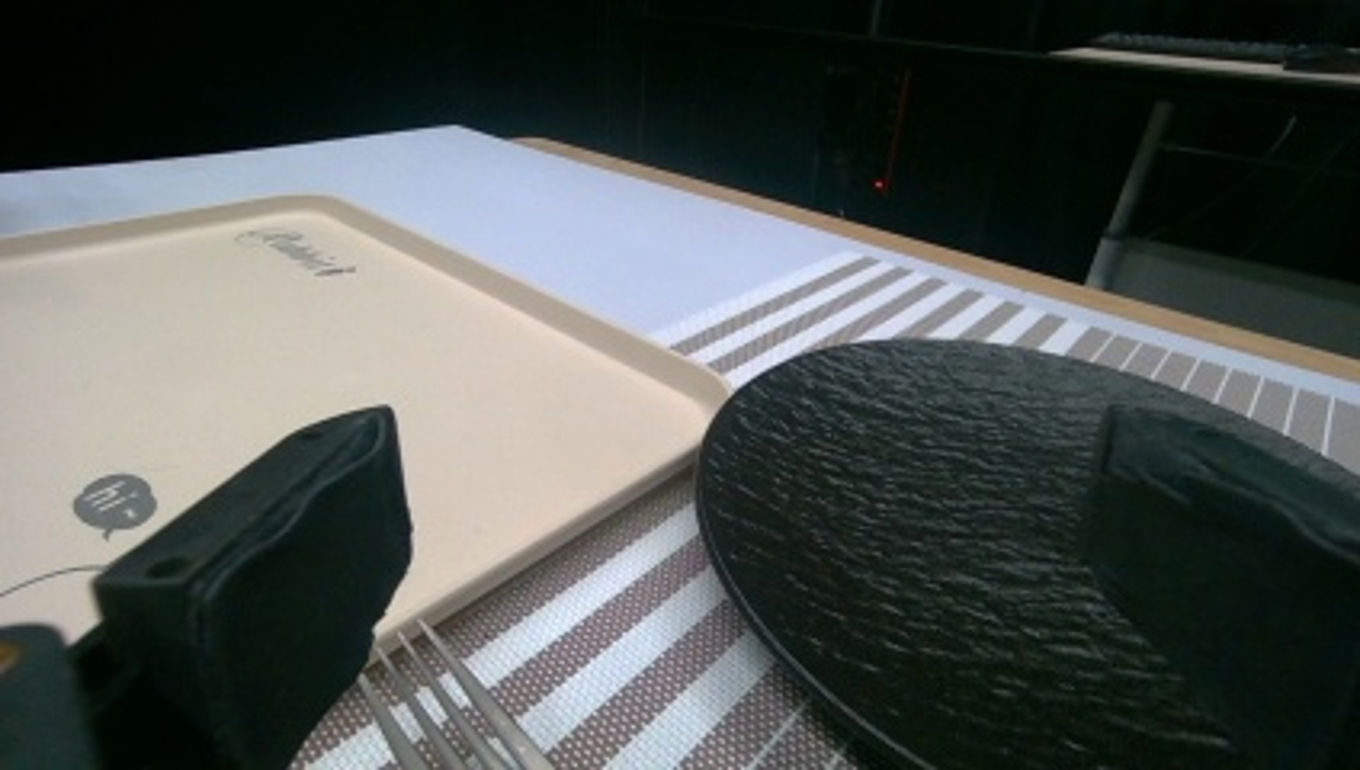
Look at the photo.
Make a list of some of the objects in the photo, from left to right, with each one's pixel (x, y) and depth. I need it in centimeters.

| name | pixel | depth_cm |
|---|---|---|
| beige tray | [149, 360] | 28.4 |
| striped placemat | [623, 646] | 17.9 |
| black round plate | [896, 524] | 21.1 |
| black keyboard | [1255, 52] | 102.4 |

